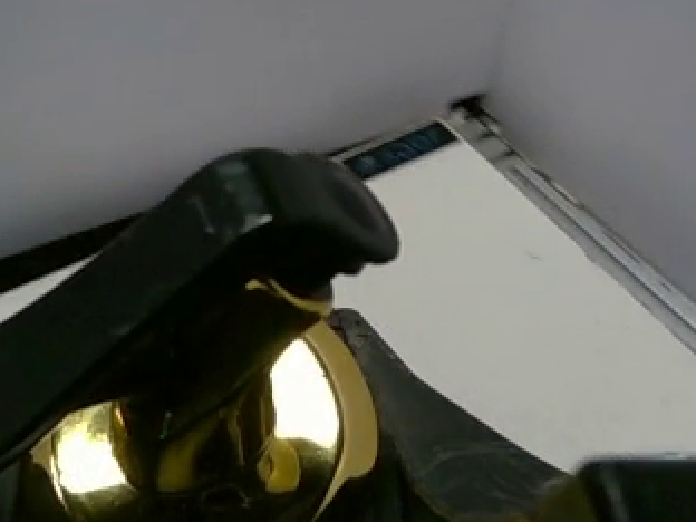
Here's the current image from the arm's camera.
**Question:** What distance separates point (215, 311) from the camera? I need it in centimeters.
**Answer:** Approximately 7.7 centimeters.

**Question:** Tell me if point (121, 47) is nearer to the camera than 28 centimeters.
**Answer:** No.

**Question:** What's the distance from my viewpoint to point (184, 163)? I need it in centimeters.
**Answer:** Approximately 70.8 centimeters.

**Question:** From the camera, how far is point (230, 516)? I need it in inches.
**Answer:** Approximately 3.8 inches.

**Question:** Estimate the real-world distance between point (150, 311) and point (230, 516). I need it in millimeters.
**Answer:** Approximately 34 millimeters.

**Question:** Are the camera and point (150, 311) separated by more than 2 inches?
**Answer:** Yes.

